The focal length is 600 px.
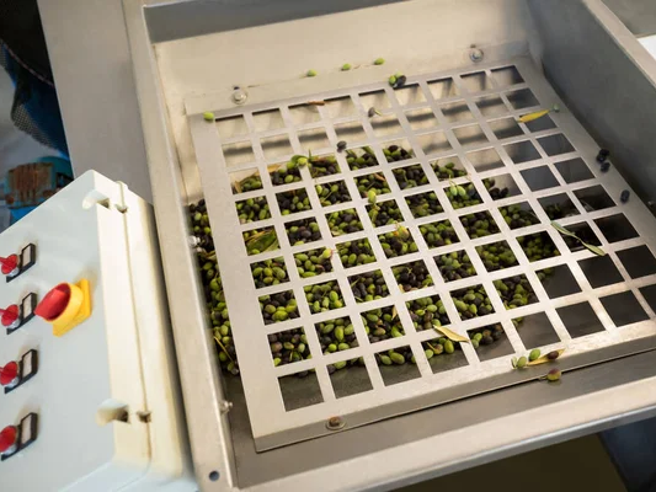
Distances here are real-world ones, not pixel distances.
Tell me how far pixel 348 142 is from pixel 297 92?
0.17m

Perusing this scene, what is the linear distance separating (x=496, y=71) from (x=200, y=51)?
69 cm

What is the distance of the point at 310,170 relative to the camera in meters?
1.28

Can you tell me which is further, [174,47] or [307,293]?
[174,47]

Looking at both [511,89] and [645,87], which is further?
[511,89]

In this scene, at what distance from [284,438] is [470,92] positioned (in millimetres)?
864

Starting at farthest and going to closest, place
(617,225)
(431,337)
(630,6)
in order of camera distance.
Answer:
(630,6)
(617,225)
(431,337)

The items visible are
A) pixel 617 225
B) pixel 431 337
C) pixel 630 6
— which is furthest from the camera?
pixel 630 6

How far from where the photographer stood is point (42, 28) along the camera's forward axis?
1500 millimetres

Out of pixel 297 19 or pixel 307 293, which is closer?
pixel 307 293

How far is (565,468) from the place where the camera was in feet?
4.90

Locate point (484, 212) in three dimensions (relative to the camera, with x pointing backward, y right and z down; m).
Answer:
(-1.30, 0.34, -0.07)

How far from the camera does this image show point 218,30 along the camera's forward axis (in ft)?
4.50

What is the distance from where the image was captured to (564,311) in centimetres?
122

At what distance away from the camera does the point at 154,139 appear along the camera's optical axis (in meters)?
1.01

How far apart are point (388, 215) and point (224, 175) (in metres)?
0.35

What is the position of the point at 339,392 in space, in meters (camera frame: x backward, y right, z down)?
(-1.08, 0.02, 0.27)

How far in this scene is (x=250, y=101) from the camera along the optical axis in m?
1.33

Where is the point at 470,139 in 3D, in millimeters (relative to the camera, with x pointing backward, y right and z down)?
(-1382, 332, -247)

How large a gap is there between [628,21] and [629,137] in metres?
0.51

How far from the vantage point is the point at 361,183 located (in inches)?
51.5

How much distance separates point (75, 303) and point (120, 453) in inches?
8.7

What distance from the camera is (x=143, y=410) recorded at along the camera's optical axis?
768 mm
